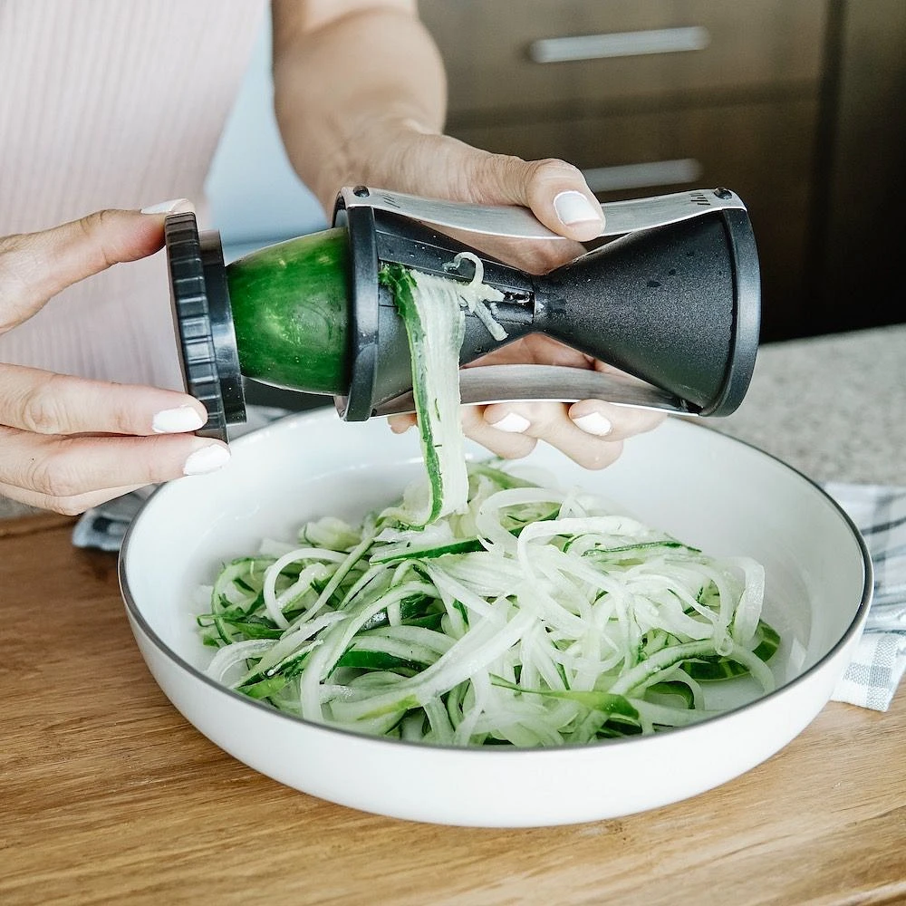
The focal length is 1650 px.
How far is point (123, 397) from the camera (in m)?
0.486
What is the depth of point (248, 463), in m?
0.619
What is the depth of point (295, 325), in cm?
47.7
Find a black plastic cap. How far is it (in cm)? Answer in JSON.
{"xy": [204, 323], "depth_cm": 46.1}
